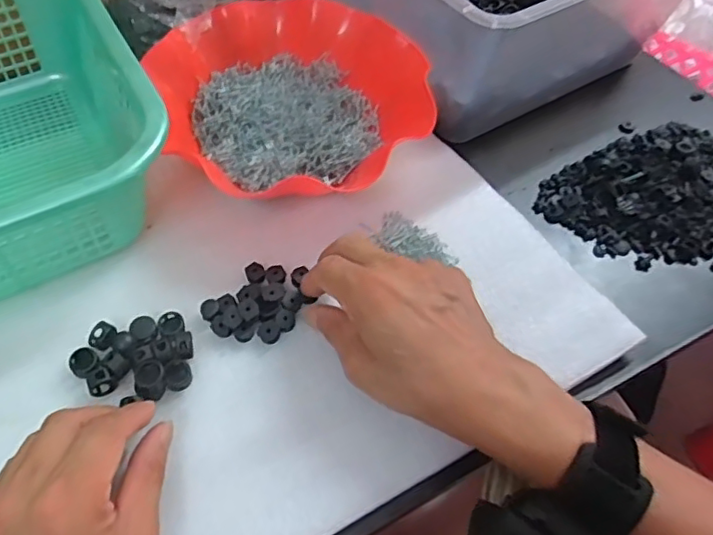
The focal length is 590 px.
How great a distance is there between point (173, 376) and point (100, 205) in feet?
0.380

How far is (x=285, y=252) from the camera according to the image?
0.414 m

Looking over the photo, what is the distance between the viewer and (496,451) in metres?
0.321

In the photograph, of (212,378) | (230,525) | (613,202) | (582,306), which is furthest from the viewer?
(613,202)

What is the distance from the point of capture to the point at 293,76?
0.500 meters

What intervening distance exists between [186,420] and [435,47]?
0.318 m

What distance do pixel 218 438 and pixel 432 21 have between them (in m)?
0.322

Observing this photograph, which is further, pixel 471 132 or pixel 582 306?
pixel 471 132

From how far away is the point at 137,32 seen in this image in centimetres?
48.0

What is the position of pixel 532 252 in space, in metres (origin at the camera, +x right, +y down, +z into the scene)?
(0.123, -0.013, 0.436)

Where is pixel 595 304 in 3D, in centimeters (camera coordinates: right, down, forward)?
(15.5, 2.2, 41.3)

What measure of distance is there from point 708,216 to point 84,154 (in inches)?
19.40

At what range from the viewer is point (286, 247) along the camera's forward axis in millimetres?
415

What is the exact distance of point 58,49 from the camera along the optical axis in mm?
492

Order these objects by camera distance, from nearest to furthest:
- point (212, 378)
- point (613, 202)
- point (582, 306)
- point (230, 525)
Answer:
point (230, 525), point (212, 378), point (582, 306), point (613, 202)

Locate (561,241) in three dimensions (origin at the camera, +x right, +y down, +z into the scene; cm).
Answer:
(15.1, -2.2, 46.0)

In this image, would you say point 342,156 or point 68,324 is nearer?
point 68,324

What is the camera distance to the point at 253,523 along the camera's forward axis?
32.7 cm

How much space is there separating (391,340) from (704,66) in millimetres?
501

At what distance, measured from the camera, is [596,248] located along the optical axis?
1.514 ft

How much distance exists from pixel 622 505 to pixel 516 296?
0.479 ft

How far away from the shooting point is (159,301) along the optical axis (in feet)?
1.279

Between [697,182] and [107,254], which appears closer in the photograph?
[107,254]
